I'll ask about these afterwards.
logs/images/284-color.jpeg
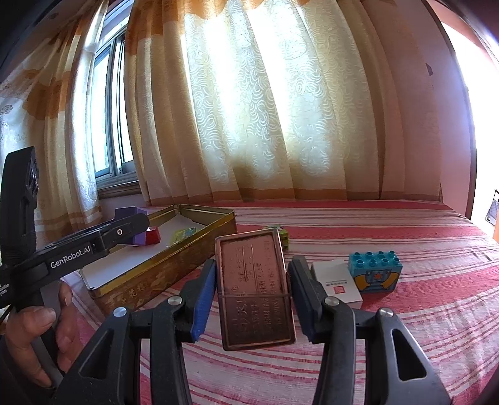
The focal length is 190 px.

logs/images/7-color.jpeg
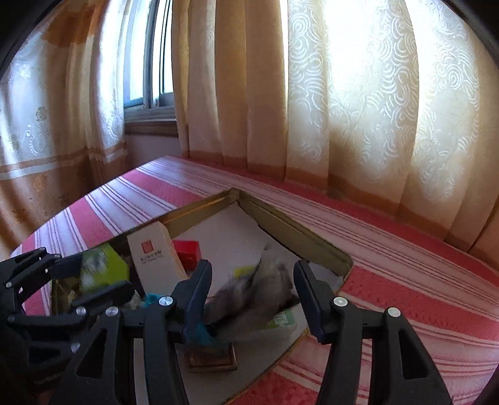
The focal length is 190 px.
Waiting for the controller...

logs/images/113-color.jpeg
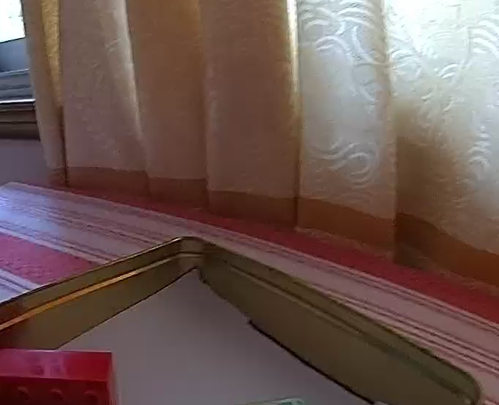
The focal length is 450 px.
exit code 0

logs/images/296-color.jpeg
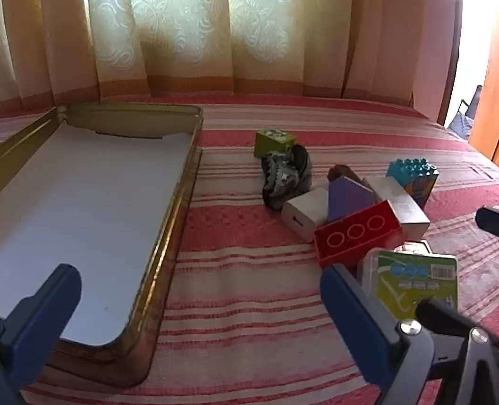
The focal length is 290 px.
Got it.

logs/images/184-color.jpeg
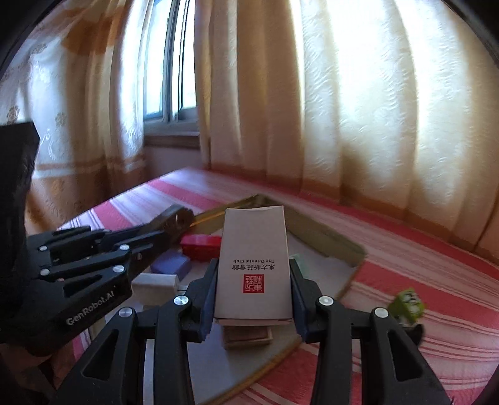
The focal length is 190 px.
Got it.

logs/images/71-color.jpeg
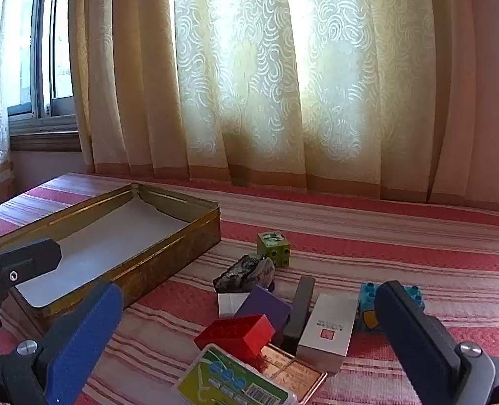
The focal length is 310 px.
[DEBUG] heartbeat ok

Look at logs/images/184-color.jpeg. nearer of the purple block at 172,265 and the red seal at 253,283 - the red seal
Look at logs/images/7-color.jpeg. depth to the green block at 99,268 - 10.5 cm
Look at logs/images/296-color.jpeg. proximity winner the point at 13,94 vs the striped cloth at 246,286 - the striped cloth at 246,286
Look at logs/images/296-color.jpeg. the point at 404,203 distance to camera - 24.6 cm
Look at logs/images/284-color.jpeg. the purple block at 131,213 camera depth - 16.3 cm
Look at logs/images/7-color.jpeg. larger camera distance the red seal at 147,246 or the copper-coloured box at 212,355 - the red seal
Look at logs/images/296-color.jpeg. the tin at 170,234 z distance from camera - 15.9 cm
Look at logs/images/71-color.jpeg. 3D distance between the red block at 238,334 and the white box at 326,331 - 7.9 cm
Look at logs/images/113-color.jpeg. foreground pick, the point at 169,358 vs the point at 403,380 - the point at 403,380
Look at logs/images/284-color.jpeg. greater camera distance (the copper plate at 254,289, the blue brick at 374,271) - the blue brick
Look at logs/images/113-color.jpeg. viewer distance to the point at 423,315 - 31.7 cm
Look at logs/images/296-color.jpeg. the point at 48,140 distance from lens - 28.3 cm
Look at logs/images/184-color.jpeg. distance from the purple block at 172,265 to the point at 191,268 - 2.9 cm
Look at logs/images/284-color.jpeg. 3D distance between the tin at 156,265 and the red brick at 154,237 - 15.5 cm
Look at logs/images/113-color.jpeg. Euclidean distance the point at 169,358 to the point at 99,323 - 4.8 cm
